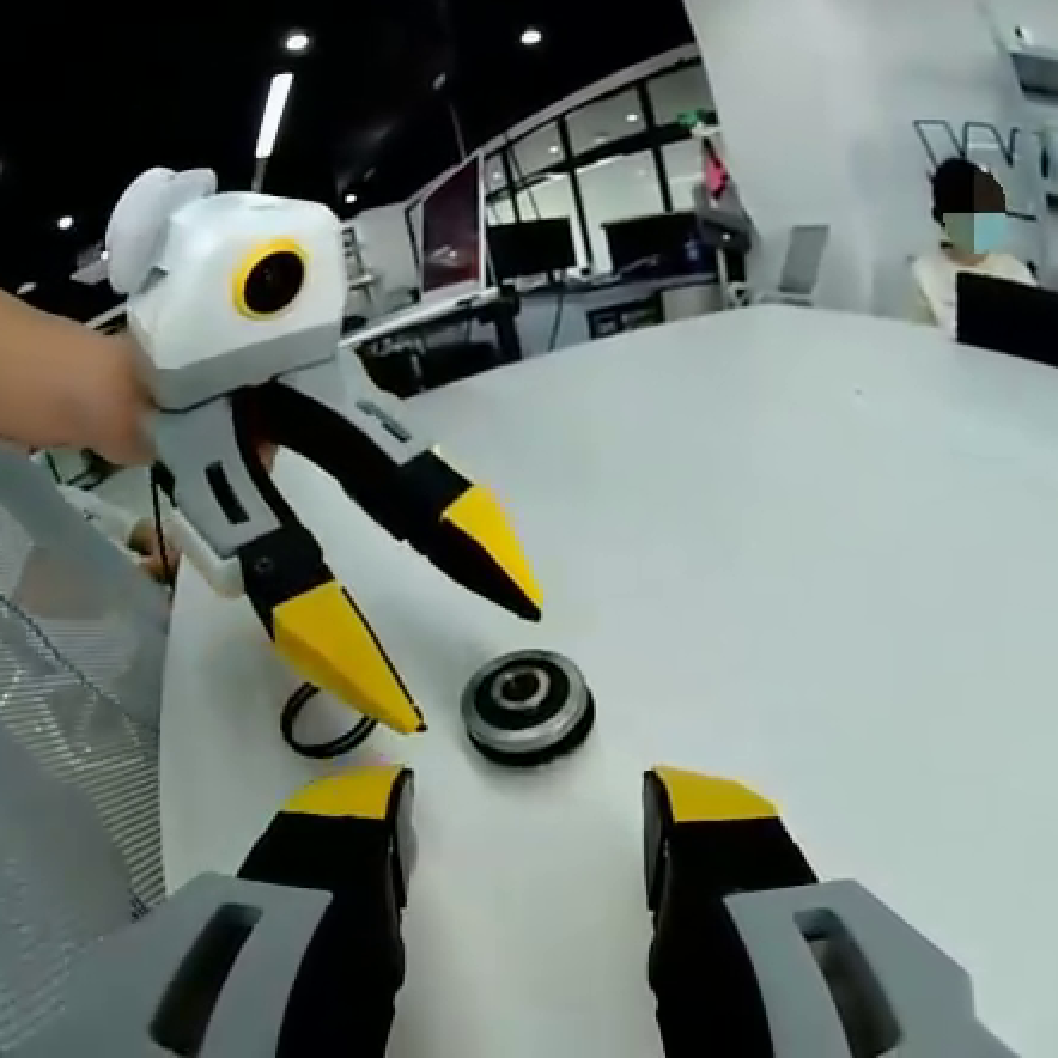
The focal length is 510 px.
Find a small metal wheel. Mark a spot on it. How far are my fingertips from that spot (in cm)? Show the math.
Where the fingertips would meet: at (544, 748), depth ≈ 12.5 cm
Small metal wheel: at (527, 709), depth ≈ 15.0 cm
Forward = object depth - fingertip depth = 15.0 - 12.5 = 2.5 cm
Right of the fingertips ≈ -0.4 cm
Down from the fingertips ≈ -0.2 cm
Distance = √(forward² + right² + down²) = √(2.5² + (-0.4)² + (-0.2)²) = 2.5 cm
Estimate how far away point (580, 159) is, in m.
3.356
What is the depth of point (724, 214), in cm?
192.0
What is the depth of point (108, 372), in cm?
14.2
